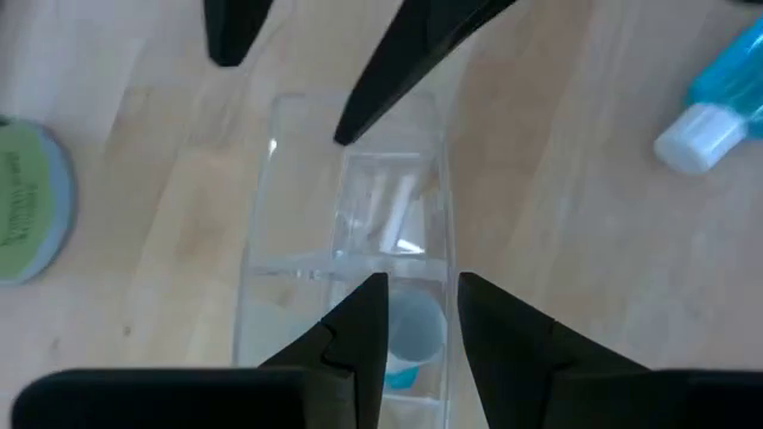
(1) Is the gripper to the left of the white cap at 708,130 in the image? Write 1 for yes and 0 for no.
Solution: 1
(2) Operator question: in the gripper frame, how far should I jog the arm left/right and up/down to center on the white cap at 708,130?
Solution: right: 117 mm, up: 37 mm
